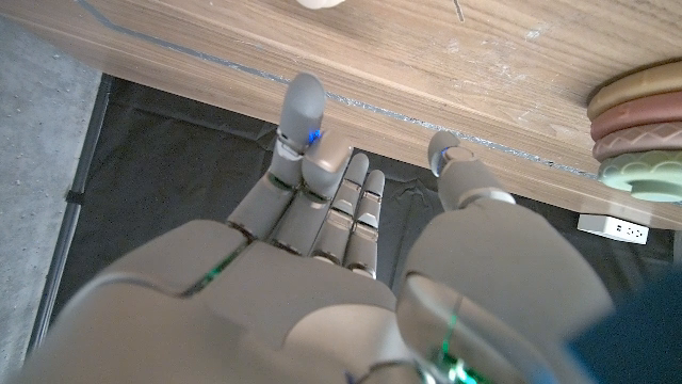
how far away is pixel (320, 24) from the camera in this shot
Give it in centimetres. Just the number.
21
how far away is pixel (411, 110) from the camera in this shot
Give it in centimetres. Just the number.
32
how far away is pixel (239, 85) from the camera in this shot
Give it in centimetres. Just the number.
39
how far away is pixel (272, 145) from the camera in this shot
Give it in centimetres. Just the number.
57
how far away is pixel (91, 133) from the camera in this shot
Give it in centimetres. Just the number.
53
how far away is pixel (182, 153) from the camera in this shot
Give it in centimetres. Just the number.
54
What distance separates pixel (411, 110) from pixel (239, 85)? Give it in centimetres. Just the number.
28
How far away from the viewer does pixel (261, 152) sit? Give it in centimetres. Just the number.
56
